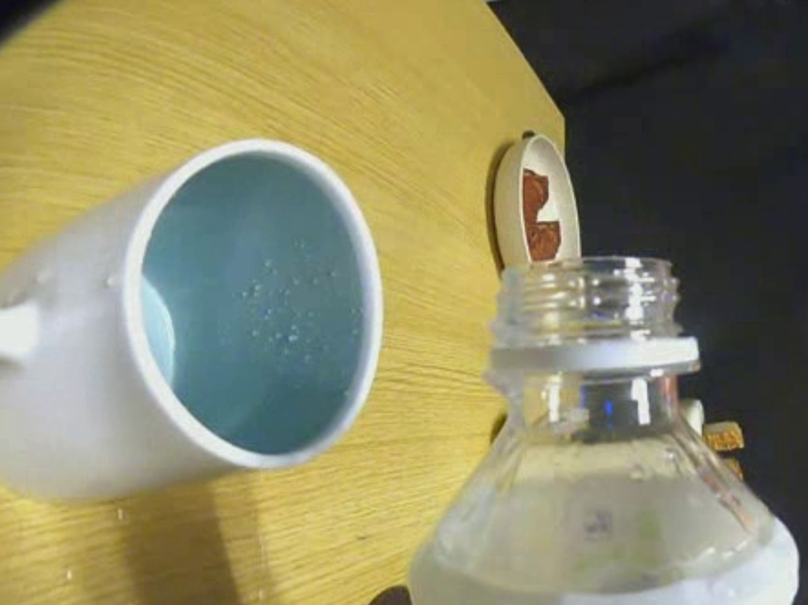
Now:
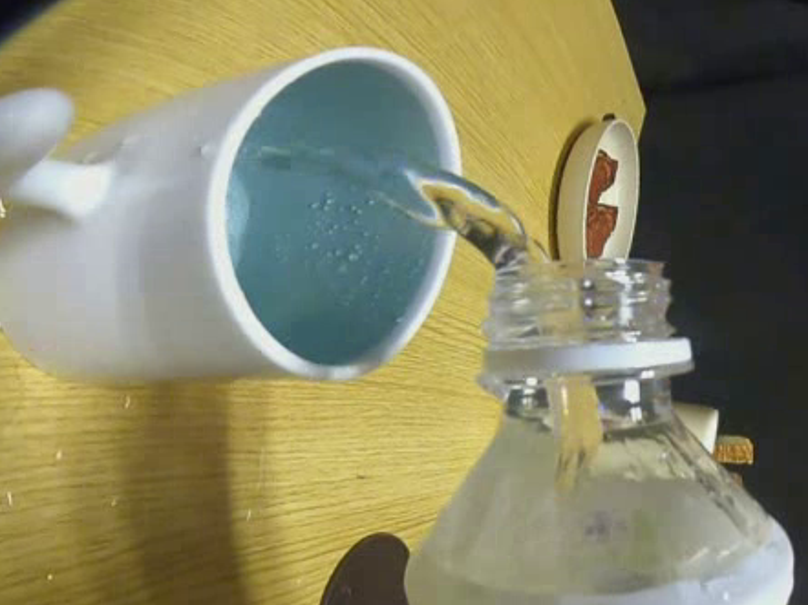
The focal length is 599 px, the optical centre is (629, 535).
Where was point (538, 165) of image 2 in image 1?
[466, 197]
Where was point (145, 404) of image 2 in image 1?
[138, 512]
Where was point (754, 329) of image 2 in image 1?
[717, 314]
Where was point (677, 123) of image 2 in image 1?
[597, 126]
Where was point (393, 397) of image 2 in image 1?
[377, 455]
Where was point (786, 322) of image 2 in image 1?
[747, 300]
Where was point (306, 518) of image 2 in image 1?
[316, 587]
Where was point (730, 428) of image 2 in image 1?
[715, 416]
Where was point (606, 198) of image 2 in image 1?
[543, 215]
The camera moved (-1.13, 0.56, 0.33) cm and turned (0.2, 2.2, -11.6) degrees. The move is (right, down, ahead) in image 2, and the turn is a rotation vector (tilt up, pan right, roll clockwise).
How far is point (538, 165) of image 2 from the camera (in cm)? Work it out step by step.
Same point in image 1: (466, 197)
Lens distortion: too large to triangulate
Depth: about 40.0 cm
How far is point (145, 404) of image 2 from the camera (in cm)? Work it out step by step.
Same point in image 1: (138, 512)
Lens distortion: too large to triangulate
Depth: about 15.1 cm
